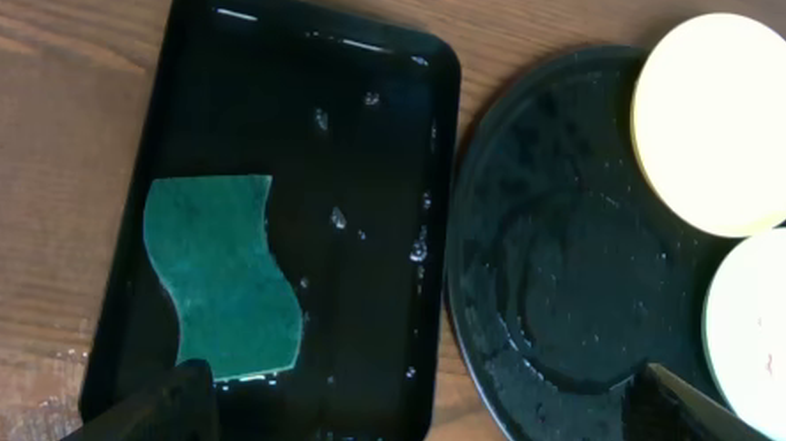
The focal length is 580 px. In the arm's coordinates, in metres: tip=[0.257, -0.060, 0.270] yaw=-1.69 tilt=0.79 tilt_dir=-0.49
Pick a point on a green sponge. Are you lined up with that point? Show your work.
Green sponge: pixel (222, 277)
Going straight down, the gripper lands at: (261, 356)
Error right in the picture ≈ -0.027 m
Error up in the picture ≈ 0.045 m
Picture right, in the arm's axes = (cos(yaw), sin(yaw)) = (cos(-1.69), sin(-1.69)) = (-0.119, -0.993)
Picture up, in the arm's axes = (-sin(yaw), cos(yaw)) = (0.993, -0.119)
Move = error right × picture right + error up × picture up = -0.027 × (-0.119, -0.993) + 0.045 × (0.993, -0.119) = (0.048, 0.021) m
New position = tip + move = (0.257, -0.060) + (0.048, 0.021) = (0.305, -0.039) m
Distance to move = √(0.048² + 0.021²) = 0.052 m
Lined up (within 0.02 m)? 0.052 ≥ 0.02, so no
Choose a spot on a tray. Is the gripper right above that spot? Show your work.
Tray: pixel (562, 278)
Going straight down, the gripper lands at: (261, 356)
Error right in the picture ≈ 0.213 m
Error up in the picture ≈ 0.057 m
Picture right, in the arm's axes = (cos(yaw), sin(yaw)) = (cos(-1.69), sin(-1.69)) = (-0.119, -0.993)
Picture up, in the arm's axes = (-sin(yaw), cos(yaw)) = (0.993, -0.119)
Move = error right × picture right + error up × picture up = 0.213 × (-0.119, -0.993) + 0.057 × (0.993, -0.119) = (0.031, -0.218) m
New position = tip + move = (0.257, -0.060) + (0.031, -0.218) = (0.288, -0.278) m
Distance to move = √(0.031² + (-0.218)²) = 0.220 m
Lined up (within 0.02 m)? 0.220 ≥ 0.02, so no
